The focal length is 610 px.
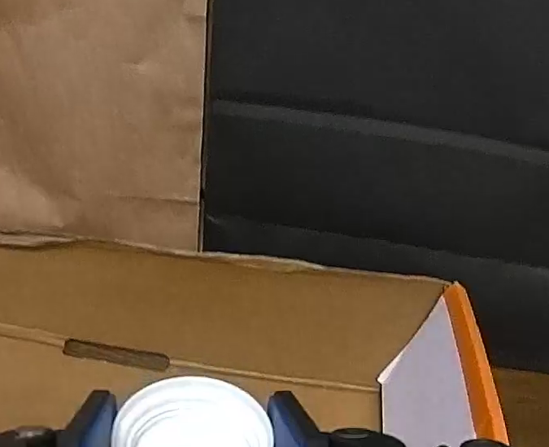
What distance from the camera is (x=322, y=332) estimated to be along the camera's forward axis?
0.289 metres

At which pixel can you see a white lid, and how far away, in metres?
[191,440], 0.122 metres

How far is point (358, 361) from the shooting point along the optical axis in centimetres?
29.4

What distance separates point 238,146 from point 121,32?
10.7 cm

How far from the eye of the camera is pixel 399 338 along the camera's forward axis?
11.25 inches

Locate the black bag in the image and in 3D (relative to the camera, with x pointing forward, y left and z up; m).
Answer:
(459, 41), at (0.271, -0.090, 0.087)

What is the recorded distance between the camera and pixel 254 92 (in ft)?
0.982

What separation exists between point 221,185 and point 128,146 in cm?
7.8

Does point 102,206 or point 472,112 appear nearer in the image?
point 472,112

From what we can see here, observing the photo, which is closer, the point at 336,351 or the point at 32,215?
the point at 336,351

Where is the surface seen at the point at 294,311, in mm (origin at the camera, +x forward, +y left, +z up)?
(286, -10, -42)

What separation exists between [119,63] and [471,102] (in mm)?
202

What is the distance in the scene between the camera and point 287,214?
32.2 cm

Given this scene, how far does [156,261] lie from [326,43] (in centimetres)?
13.3

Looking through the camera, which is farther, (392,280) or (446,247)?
(446,247)

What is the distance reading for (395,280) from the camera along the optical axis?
27.2cm

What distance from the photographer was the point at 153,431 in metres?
0.123

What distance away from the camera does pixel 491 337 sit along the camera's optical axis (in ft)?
1.067

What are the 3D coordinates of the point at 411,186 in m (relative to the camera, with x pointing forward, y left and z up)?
(0.304, -0.070, 0.019)
